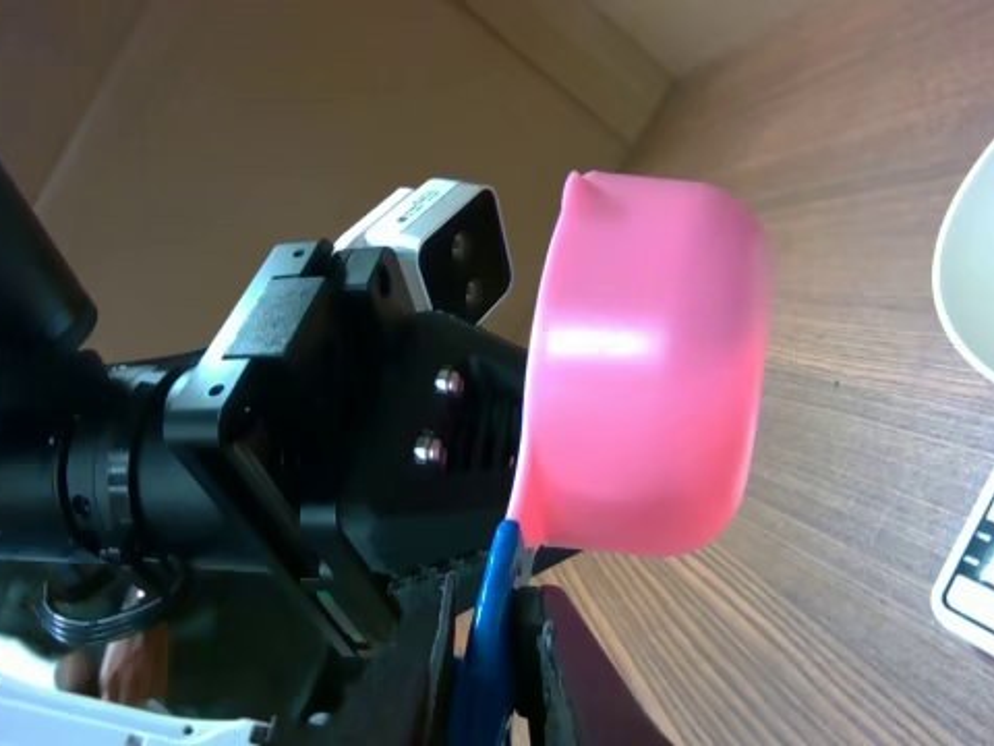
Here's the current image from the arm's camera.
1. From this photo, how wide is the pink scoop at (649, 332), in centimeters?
Around 3.7cm, I'd say.
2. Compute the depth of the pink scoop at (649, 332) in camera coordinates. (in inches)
Estimated at 4.1in.
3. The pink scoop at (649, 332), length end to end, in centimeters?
It measures roughly 6.5cm.
